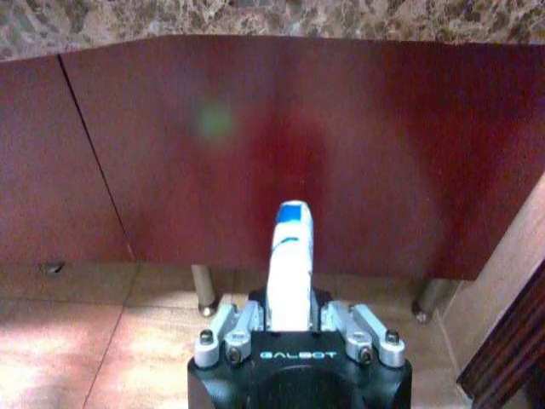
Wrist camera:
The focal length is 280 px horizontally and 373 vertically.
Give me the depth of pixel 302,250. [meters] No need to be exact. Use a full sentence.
Pixel 302,250 is at a depth of 0.22 meters.

